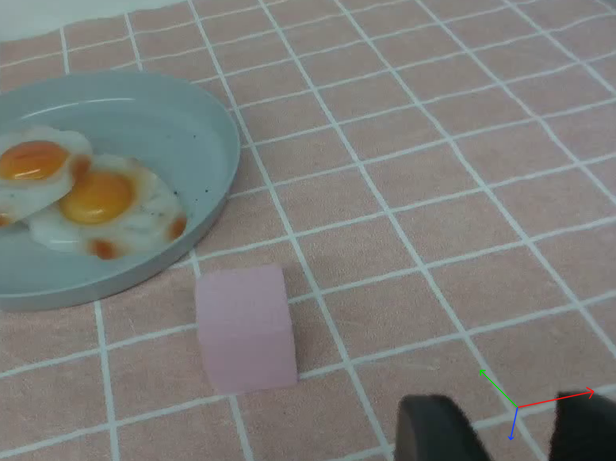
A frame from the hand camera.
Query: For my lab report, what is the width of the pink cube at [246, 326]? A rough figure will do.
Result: 35mm
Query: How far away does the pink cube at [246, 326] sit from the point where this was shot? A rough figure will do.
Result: 265mm
